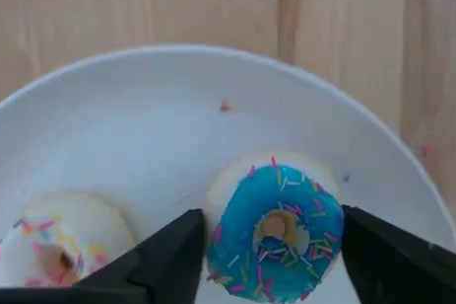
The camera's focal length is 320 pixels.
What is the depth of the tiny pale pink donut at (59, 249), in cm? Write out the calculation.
True size ≈ 4.4 cm
Edge pixels: (1, 239), (134, 239)
Size in pixels = 134 - 1 = 133 px
Distance = focal length · true size / size in pixels = 320 · 4.4 / 133 = 10.6 cm
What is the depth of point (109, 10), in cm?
11.6
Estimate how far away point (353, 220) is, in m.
0.09
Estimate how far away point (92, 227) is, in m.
0.11
